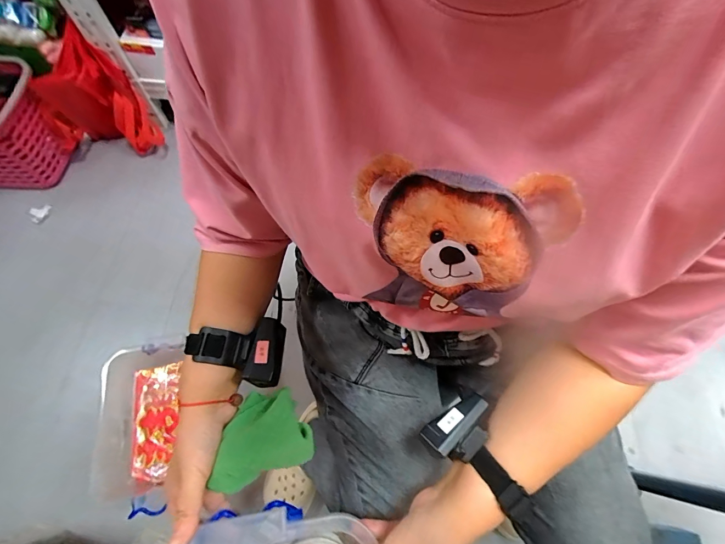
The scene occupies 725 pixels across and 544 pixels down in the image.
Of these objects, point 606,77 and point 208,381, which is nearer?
point 606,77

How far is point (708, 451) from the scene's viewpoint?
862mm

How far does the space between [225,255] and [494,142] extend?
0.292 meters

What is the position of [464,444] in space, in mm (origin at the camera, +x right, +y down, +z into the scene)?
(92, 157, 306)

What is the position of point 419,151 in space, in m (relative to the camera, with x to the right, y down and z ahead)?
(0.032, -0.068, 0.195)

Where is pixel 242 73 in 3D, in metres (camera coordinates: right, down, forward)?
(-0.069, -0.113, 0.195)

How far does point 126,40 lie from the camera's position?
0.888m

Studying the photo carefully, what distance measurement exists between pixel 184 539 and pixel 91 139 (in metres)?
1.218

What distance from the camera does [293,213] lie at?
0.250 meters

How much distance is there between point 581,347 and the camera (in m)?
0.290

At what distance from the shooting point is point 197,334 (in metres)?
0.350

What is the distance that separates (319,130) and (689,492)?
29.80 inches

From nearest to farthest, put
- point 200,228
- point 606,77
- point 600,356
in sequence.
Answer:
point 606,77 → point 600,356 → point 200,228

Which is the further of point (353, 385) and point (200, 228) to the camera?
point (353, 385)

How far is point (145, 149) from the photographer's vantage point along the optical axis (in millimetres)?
1060

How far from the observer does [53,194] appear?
96.3cm

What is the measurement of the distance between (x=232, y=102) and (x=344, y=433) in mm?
360

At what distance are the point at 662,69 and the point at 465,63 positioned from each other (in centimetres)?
7.9

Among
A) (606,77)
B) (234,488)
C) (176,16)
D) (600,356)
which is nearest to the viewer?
(606,77)

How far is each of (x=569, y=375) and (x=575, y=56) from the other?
264 millimetres

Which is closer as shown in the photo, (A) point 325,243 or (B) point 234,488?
(A) point 325,243

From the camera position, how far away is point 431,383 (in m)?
0.437

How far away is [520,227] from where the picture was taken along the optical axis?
0.201 meters
